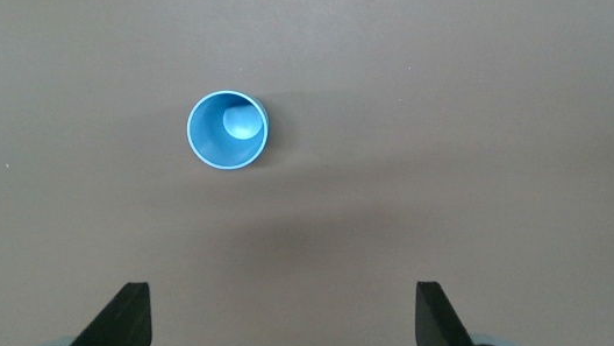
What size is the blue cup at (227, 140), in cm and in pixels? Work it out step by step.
Actual size ≈ 8.9 cm
Edges: (227, 91), (227, 169)
Apparent size = 169 - 91 = 78 px
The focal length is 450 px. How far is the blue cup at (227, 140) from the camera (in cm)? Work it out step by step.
Distance from the camera = focal length × actual size / apparent size = 450 × 8.9 / 78 = 51.3 cm
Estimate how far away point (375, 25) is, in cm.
54.2
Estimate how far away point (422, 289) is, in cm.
14.0
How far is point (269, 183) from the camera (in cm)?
56.5
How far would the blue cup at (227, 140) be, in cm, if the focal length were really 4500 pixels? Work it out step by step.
Distance from the camera = focal length × actual size / apparent size = 4500 × 8.9 / 78 = 513.5 cm
